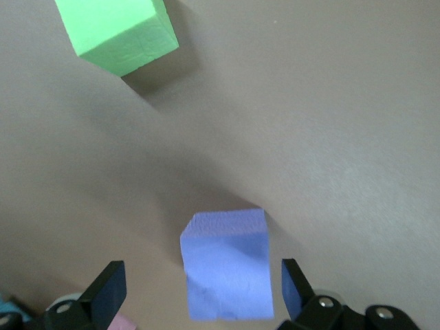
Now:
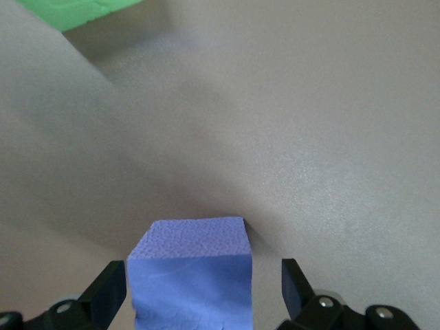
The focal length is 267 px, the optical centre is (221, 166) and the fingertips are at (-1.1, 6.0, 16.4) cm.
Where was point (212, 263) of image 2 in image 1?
[239, 240]
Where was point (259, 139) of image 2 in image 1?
[272, 146]
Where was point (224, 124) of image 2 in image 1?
[244, 136]
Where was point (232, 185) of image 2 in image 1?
[253, 184]
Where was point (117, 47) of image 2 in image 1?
[160, 84]
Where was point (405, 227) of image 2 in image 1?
[401, 212]
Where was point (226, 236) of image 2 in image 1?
[249, 221]
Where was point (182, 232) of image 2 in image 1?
[217, 220]
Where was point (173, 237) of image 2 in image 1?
[210, 223]
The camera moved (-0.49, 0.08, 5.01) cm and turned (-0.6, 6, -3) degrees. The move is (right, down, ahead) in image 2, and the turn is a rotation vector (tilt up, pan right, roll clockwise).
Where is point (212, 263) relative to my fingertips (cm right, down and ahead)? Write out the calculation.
Match in image 1: (239, 240)
Lens distortion: small
With the camera's turn undone = (239, 240) rotated by (0.6, -6, 3) degrees = (207, 237)
Parallax in y = 237 - 263 = -26 px
Pixels from centre = 237 - 166 = 71 px
Depth = (focal length * move down - pixels from centre * move ahead) / parallax = (267 * 0.08 - 71 * 5.01) / (-26) = (21.36 - 355.71) / (-26) = -334.35 / (-26) = 12.9 cm
Right of the camera = (x - centre x) * depth / focal length = (212 - 221) * 12.9 / 267 = -0.4 cm
Down from the camera = (y - centre y) * depth / focal length = (263 - 166) * 12.9 / 267 = 4.7 cm
From the fingertips = (right, down, depth) - fingertips = (-0.4, 4.7, 12.9) - (-1.1, 6.0, 16.4) = (0.7, -1.3, -3.5) cm
Would closing now pinch that exact spot? maybe
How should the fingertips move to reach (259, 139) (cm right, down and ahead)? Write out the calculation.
Match in image 1: (272, 146)
Lens distortion: small
With the camera's turn undone = (272, 146) rotated by (0.6, -6, 3) degrees = (245, 145)
Parallax in x = 245 - 259 = -14 px
Pixels from centre = 245 - 221 = 24 px
Depth = (focal length * move right - pixels from centre * move ahead) / parallax = (267 * (-0.49) - 24 * 5.01) / (-14) = (-130.83 - 120.24) / (-14) = -251.07 / (-14) = 17.9 cm
Right of the camera = (x - centre x) * depth / focal length = (259 - 221) * 17.9 / 267 = 2.5 cm
Down from the camera = (y - centre y) * depth / focal length = (139 - 166) * 17.9 / 267 = -1.8 cm
From the fingertips = (right, down, depth) - fingertips = (2.5, -1.8, 17.9) - (-1.1, 6.0, 16.4) = (3.6, -7.8, 1.5) cm
Would closing now pinch that exact spot? no
